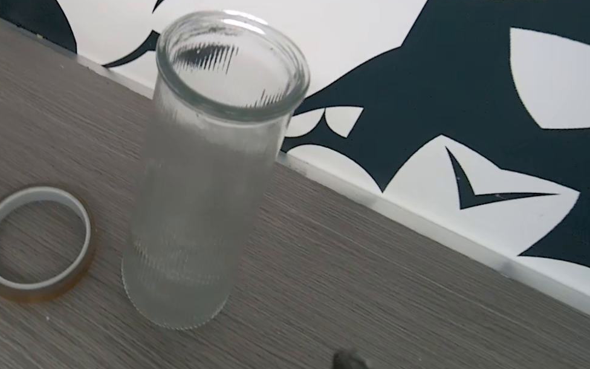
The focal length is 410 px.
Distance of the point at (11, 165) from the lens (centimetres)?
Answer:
31.5
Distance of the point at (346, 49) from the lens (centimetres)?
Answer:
37.5
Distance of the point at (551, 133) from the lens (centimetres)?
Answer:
38.6
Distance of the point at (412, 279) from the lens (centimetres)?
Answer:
39.8
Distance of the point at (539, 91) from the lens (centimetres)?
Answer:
36.6
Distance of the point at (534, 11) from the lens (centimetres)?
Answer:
32.9
